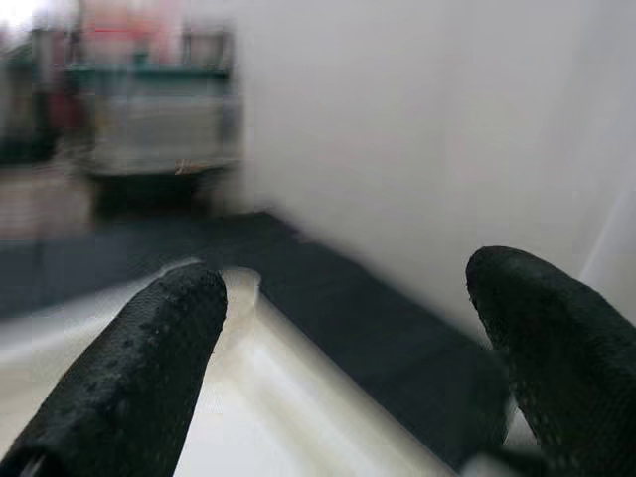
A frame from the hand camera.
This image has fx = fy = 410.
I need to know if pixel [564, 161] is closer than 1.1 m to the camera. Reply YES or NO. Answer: YES
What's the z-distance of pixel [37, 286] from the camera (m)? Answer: 0.451 m
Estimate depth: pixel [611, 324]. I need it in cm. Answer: 6.5 cm
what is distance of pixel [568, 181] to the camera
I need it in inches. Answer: 17.2 in
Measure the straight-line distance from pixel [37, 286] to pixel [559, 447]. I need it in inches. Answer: 20.8 in
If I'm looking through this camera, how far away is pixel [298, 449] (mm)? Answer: 278 mm
